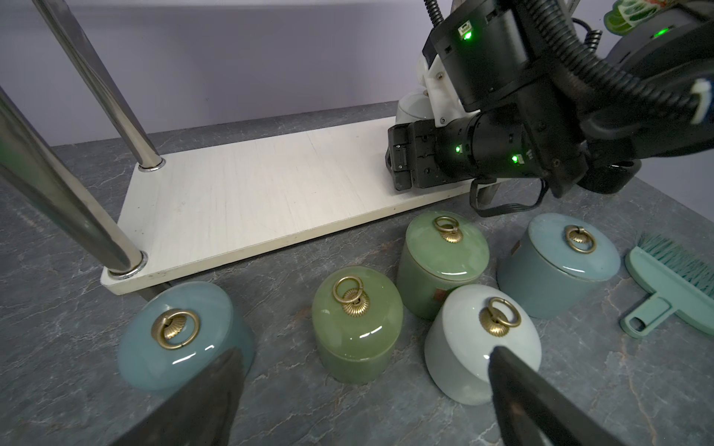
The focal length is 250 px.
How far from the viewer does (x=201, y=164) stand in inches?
13.34

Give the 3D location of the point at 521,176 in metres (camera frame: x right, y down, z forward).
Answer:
(0.121, -0.031, 0.188)

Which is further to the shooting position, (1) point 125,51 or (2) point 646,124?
(1) point 125,51

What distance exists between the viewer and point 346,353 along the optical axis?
7.25 inches

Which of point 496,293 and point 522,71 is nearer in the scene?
point 522,71

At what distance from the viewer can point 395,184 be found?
11.24 inches

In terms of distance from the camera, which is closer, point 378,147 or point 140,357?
point 140,357

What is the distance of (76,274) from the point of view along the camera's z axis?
296mm

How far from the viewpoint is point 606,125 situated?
0.429 ft

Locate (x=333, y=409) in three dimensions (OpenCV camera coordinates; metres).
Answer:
(-0.023, 0.158, 0.222)

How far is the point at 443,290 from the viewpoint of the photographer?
0.23 m

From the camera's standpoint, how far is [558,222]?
26.0 cm

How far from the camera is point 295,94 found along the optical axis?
588mm

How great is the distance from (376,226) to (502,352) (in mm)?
285

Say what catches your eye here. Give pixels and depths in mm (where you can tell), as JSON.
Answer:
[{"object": "shelf", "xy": [251, 201], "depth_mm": 298}, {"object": "grey marbled floor", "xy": [58, 347]}]

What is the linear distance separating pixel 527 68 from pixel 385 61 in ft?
1.79

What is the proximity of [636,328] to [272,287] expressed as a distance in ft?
1.38

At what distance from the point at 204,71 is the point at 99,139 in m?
0.24
